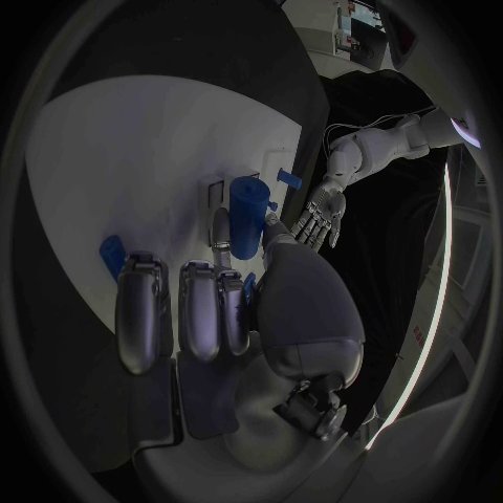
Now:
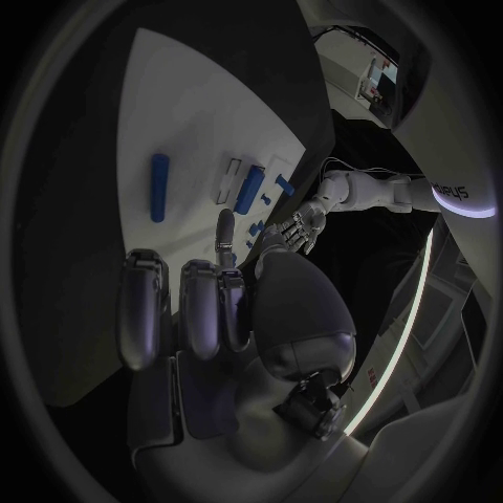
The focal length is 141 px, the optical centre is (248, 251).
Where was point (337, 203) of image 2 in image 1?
[353, 174]
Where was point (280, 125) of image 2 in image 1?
[263, 112]
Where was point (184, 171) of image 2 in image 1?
[152, 234]
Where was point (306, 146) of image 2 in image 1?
[301, 123]
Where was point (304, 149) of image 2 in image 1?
[300, 127]
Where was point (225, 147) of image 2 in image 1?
[197, 174]
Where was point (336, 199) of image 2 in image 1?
[351, 170]
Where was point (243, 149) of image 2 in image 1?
[223, 164]
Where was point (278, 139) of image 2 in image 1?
[266, 130]
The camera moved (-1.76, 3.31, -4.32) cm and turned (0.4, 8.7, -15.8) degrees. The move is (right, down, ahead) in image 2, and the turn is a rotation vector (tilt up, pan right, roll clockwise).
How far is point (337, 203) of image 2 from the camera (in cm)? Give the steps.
Match in image 1: (353, 174)
Lens distortion: too large to triangulate
Depth by eye ~ 40.7 cm
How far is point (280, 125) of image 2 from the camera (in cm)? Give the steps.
Match in image 1: (263, 112)
Lens distortion: too large to triangulate
Depth by eye ~ 19.2 cm
